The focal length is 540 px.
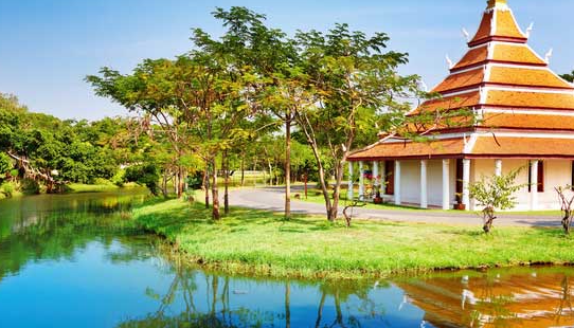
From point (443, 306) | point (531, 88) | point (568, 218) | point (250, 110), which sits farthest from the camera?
point (531, 88)

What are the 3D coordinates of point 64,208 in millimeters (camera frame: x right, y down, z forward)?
(-17014, 3434, 41477)

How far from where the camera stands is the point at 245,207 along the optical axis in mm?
34018

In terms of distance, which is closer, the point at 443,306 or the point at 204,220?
the point at 443,306

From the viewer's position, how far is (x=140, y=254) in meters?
21.3

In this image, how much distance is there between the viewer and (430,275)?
52.6 ft

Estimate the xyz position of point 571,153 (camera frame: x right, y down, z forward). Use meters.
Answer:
(15.83, -0.56, 30.10)

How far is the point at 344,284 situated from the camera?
1533 cm

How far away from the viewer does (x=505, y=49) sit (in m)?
35.6

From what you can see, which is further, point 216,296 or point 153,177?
point 153,177

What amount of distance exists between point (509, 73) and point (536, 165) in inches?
263

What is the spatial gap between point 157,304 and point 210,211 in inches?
673

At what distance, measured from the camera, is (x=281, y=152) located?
204 feet

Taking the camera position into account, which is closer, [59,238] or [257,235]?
[257,235]

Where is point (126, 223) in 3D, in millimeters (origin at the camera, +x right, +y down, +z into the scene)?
(-9309, 3471, 31511)

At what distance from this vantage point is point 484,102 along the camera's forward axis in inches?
1246

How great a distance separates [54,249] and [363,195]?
19.4 metres

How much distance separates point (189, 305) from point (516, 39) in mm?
30779

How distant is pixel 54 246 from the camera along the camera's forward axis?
78.1 feet

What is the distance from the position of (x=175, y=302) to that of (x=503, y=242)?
11409mm

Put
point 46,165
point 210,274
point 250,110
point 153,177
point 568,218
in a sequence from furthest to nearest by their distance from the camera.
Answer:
point 46,165 > point 153,177 > point 250,110 > point 568,218 > point 210,274

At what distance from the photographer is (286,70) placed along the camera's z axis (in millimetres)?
22575

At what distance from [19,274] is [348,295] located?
1106cm
